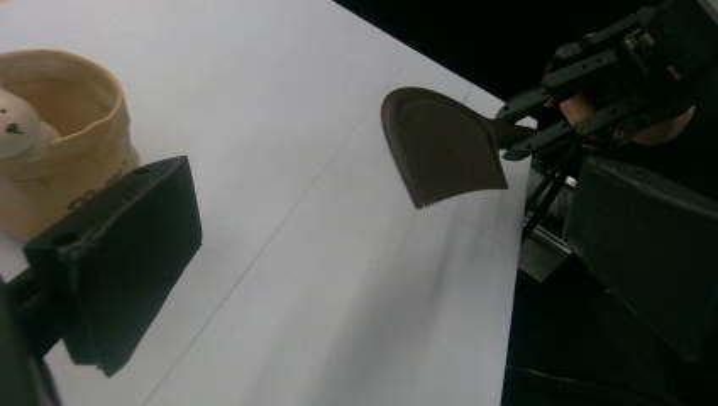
- What's the depth to the comb seen at (x=441, y=148)?
A) 6.1 inches
B) 2.8 inches
- A) 6.1 inches
- How far back from the lens is the surface at (x=297, y=230)?
A) 11.1 inches
B) 6.1 inches
C) 20.0 inches
- A) 11.1 inches
- Report the depth value at the surface at (x=180, y=251).
A) 6.1 inches
B) 3.1 inches
- B) 3.1 inches
- How far back from the lens is the surface at (x=51, y=90)?
A) 3.7 inches
B) 5.6 inches
C) 8.2 inches
D) 2.5 inches
- C) 8.2 inches
